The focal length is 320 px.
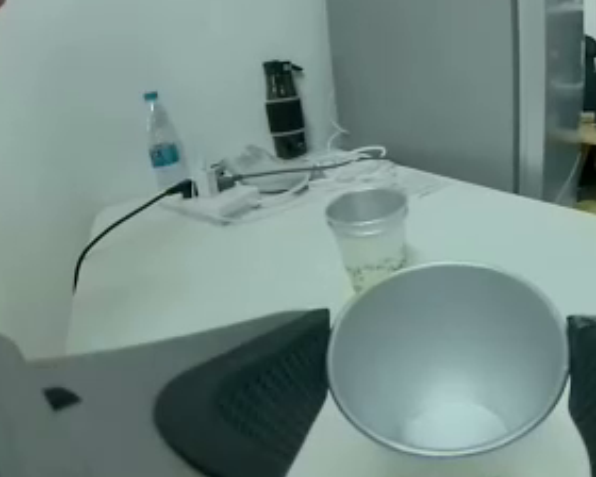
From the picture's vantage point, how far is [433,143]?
61.9cm

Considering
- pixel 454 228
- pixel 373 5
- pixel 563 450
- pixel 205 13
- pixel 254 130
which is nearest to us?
pixel 563 450

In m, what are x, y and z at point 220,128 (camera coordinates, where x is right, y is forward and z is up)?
(-0.207, 0.834, 0.265)

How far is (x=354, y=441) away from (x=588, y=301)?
226mm

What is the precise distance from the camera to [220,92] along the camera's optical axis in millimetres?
799

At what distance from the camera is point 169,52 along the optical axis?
72.1cm

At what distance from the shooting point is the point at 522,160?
45.6 centimetres

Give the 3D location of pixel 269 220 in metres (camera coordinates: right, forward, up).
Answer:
(-0.046, 0.552, 0.028)

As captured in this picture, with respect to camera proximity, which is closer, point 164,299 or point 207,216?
point 164,299

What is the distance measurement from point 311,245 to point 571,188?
0.744 meters

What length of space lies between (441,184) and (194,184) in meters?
0.447

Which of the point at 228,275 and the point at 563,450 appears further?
the point at 228,275

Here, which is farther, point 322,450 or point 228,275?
point 228,275

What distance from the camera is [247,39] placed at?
2.515 feet

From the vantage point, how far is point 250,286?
0.397 meters

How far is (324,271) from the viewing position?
1.267 ft

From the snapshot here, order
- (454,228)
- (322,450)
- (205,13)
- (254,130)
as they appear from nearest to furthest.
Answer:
(322,450), (454,228), (205,13), (254,130)

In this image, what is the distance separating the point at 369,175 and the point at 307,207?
0.489ft

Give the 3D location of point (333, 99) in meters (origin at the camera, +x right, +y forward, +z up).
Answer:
(0.083, 0.904, 0.404)

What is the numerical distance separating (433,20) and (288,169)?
0.416 meters

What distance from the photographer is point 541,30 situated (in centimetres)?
32.0

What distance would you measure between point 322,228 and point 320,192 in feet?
0.479

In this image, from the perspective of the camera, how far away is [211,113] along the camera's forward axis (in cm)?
81.2
